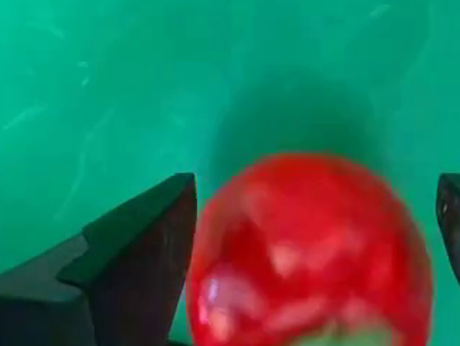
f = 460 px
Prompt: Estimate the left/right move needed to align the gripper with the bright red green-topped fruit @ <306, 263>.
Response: 0.004 m to the left, approximately.

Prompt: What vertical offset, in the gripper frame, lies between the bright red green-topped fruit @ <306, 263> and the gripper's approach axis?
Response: Target offset 0.017 m down.

